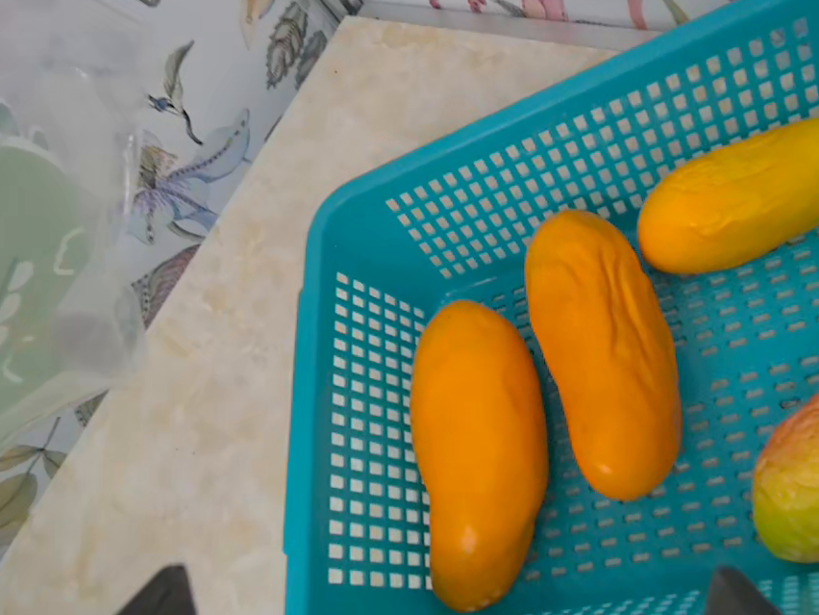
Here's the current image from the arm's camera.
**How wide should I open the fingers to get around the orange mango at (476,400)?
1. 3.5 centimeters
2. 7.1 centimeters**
2

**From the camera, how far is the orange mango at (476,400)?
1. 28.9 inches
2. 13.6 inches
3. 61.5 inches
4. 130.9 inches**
2

